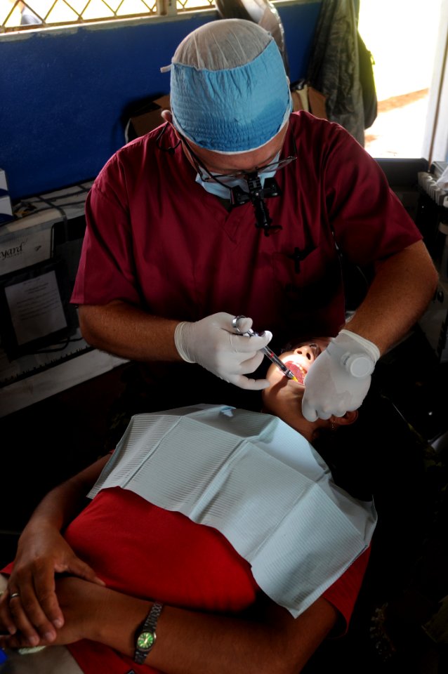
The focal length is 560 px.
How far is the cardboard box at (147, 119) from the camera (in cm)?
274.6
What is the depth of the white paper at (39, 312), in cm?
252.5
